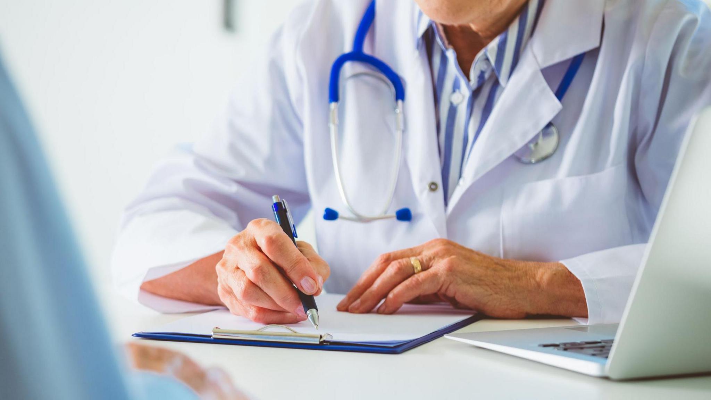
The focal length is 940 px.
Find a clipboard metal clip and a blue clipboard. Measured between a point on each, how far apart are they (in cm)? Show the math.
Clipboard metal clip: pixel (271, 334), depth ≈ 83.7 cm
Blue clipboard: pixel (323, 345), depth ≈ 81.4 cm
Gap across the image ≈ 4.8 cm
Depth gap = 83.7 - 81.4 = 2.3 cm
Distance = √(gap across the image² + depth gap²) = √(4.8² + 2.3²) = 5.3 cm
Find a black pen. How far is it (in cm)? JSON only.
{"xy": [291, 233], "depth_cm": 94.8}
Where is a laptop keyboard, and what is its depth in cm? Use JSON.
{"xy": [584, 347], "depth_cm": 75.7}
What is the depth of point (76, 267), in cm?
47.7
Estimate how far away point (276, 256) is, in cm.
90.5
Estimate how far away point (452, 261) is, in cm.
99.0
